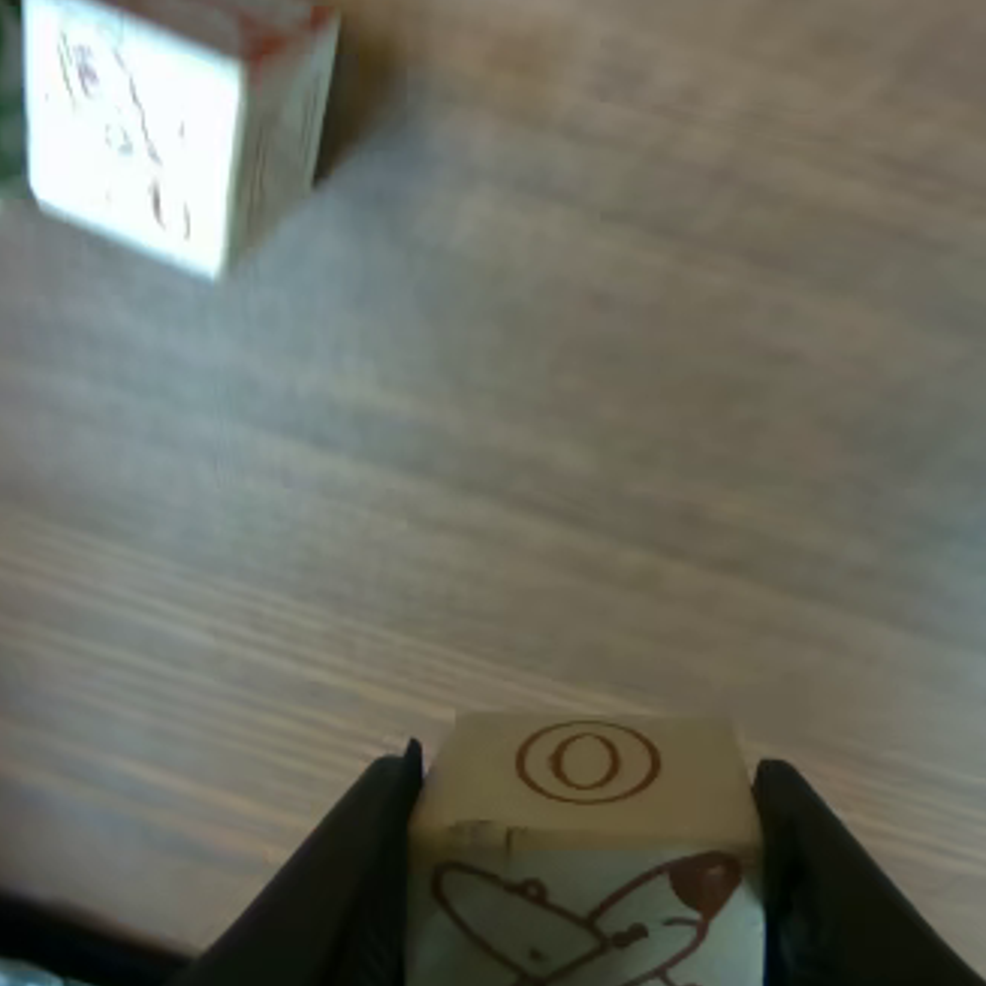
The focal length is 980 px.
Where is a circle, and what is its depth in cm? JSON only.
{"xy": [589, 758], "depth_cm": 8.8}
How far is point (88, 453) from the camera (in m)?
0.21
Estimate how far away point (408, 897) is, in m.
0.08
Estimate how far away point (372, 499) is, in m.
0.20
